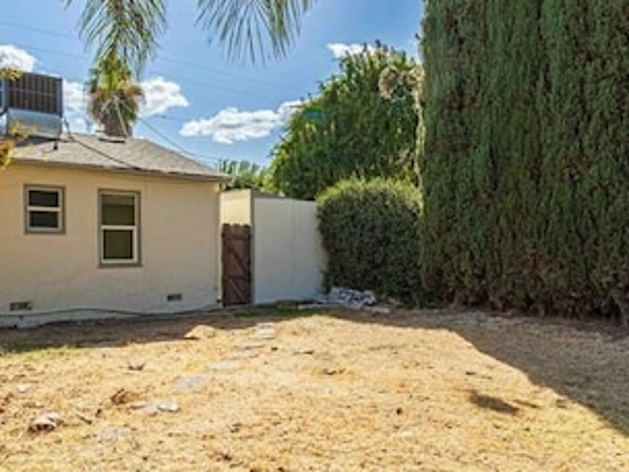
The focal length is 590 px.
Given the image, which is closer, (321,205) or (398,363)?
(398,363)

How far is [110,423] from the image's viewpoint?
12.6ft

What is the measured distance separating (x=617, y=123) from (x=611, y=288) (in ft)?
7.72

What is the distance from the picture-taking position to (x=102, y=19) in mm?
4908

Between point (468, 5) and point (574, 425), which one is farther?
point (468, 5)

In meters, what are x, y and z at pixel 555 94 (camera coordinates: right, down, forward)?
(3.65, -2.13, 9.05)

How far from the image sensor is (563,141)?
8953mm

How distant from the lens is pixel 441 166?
11020 millimetres

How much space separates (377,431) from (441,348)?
11.1 ft

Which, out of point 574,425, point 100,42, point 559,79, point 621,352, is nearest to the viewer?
point 574,425

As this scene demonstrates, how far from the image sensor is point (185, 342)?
7346 mm

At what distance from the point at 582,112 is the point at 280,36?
611 centimetres

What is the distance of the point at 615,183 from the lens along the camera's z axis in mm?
8354

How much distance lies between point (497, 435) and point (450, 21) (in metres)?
8.98

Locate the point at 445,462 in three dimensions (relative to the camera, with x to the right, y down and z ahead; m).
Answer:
(0.71, 1.23, 3.19)

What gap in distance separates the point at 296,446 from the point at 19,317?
720 centimetres

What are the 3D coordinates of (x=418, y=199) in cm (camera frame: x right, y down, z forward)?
(222, -76, 1265)

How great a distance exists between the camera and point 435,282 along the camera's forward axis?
1145 centimetres

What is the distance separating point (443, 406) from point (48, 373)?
3.52 metres

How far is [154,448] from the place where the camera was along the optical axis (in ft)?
11.0

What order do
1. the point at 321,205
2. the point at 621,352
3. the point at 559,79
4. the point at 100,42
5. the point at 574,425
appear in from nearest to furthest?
the point at 574,425 < the point at 100,42 < the point at 621,352 < the point at 559,79 < the point at 321,205

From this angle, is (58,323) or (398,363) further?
(58,323)

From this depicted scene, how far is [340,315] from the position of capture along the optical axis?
1003cm
